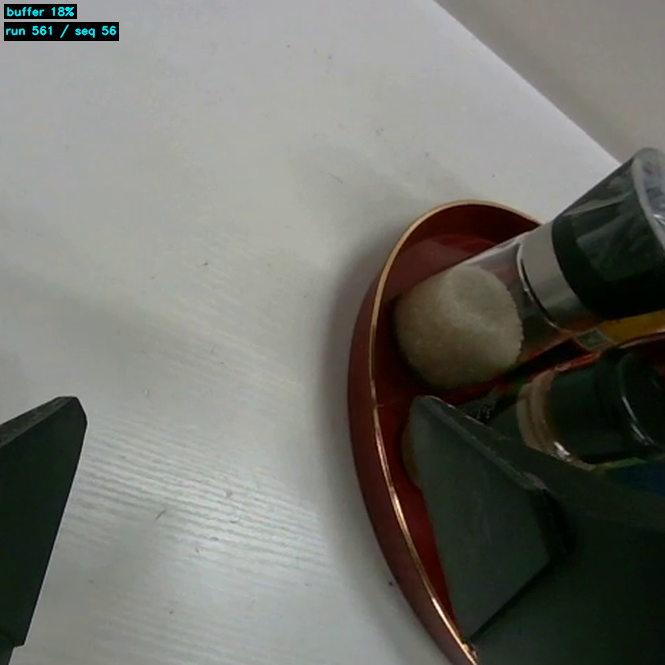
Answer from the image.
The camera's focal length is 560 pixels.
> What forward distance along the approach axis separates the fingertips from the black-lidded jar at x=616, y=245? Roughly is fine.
about 7 cm
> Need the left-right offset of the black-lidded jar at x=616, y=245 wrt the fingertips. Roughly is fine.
right 13 cm
